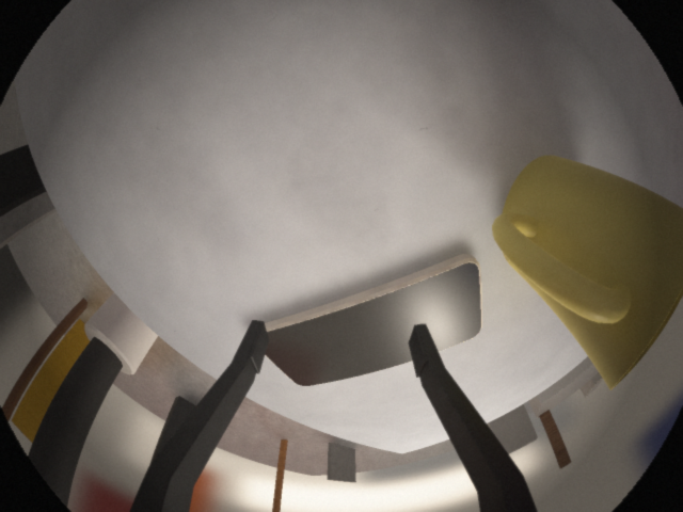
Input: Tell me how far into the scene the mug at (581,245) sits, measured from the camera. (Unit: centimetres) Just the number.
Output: 5.4
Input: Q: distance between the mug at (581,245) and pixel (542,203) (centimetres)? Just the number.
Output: 3.0
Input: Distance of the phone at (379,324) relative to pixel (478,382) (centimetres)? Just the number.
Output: 17.2
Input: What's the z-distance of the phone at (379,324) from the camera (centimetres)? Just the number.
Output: 13.2
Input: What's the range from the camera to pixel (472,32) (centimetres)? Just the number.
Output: 6.0
